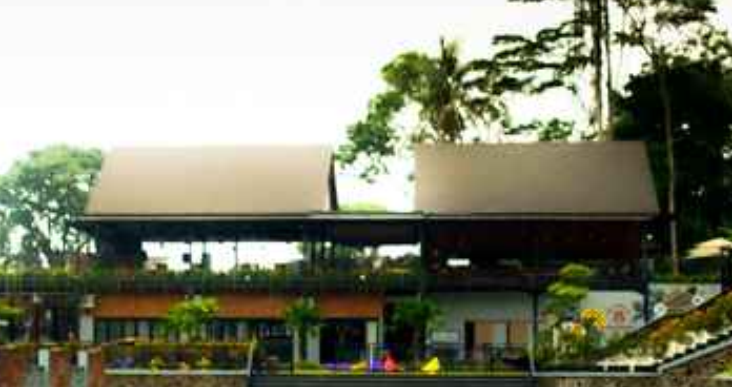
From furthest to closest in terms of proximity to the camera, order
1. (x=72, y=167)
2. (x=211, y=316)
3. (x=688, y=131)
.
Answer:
(x=72, y=167), (x=688, y=131), (x=211, y=316)

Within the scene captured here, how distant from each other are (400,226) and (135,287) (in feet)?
28.1

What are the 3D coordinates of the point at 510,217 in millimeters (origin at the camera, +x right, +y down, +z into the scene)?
(4494, 748, 44176)

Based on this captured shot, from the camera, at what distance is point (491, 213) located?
4422 centimetres

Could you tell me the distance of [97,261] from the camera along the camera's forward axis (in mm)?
45806

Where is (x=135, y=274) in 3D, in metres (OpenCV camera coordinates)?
(-7.19, 2.52, 43.95)

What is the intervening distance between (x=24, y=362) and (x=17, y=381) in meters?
0.60

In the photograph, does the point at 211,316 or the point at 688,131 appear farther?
the point at 688,131

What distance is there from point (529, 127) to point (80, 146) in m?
25.2

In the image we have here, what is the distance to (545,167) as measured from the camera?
46.5 metres

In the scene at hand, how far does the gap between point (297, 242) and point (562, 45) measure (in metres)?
13.0

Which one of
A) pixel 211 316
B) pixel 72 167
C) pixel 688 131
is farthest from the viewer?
pixel 72 167

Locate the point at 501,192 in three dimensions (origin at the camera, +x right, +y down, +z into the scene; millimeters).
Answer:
(4352, -40, 45386)

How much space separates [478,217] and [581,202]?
3.51m

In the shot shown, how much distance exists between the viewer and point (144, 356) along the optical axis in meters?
37.2

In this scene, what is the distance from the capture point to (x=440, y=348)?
138 ft

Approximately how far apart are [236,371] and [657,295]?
1543 cm

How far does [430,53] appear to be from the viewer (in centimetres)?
5556

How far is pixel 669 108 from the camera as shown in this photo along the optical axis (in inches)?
2062

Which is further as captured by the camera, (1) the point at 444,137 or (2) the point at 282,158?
(1) the point at 444,137

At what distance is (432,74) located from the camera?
5554 cm

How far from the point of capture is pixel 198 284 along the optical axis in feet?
143
